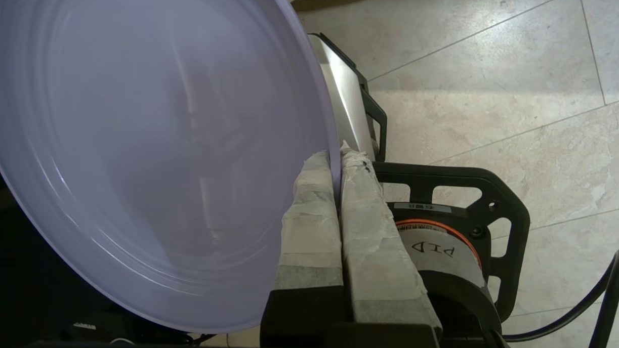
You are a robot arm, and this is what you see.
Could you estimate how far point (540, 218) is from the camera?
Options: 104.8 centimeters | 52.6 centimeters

104.8 centimeters

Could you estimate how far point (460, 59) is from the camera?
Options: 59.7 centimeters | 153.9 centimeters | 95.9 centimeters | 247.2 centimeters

95.9 centimeters

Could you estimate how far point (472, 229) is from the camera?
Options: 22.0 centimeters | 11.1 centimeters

22.0 centimeters

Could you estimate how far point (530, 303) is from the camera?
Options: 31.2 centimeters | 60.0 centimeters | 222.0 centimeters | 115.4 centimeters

115.4 centimeters

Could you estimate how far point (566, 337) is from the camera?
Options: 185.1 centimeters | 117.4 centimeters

117.4 centimeters

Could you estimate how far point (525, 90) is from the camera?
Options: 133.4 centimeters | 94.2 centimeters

94.2 centimeters

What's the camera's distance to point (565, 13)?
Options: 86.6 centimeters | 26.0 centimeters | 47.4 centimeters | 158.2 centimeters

86.6 centimeters

